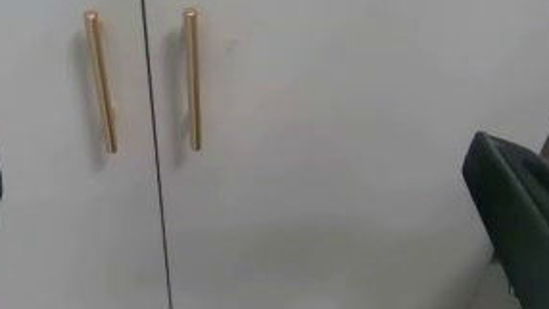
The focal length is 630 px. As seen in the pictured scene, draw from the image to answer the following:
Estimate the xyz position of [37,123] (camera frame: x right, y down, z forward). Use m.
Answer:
(-0.223, -0.029, 0.565)

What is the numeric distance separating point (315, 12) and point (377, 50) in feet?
0.240

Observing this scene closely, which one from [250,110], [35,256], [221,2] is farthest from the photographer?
[35,256]

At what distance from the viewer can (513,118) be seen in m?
0.657

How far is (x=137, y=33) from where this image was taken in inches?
20.43

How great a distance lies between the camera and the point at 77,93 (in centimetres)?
54.9

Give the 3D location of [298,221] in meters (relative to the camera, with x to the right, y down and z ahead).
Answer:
(0.024, 0.076, 0.714)

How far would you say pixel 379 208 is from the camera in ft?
2.358

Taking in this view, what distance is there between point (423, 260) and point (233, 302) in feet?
0.797

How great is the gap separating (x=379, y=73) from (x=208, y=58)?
158 millimetres

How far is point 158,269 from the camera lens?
0.737m

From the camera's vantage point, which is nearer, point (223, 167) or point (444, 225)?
point (223, 167)

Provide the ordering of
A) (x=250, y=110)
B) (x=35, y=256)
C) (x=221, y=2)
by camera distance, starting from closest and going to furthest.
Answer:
(x=221, y=2) → (x=250, y=110) → (x=35, y=256)

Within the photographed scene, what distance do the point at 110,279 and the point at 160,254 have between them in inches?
2.97

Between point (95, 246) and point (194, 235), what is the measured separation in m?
0.115

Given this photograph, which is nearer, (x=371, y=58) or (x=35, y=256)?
(x=371, y=58)

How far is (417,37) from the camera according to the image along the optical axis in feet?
1.871

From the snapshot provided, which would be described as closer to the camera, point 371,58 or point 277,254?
point 371,58

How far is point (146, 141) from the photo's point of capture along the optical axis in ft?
1.971

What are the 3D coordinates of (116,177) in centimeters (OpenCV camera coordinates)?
(-16.4, 2.3, 62.5)

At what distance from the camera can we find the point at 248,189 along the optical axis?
0.666 metres

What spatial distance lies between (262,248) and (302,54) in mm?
267

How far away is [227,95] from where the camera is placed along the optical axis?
0.579 meters
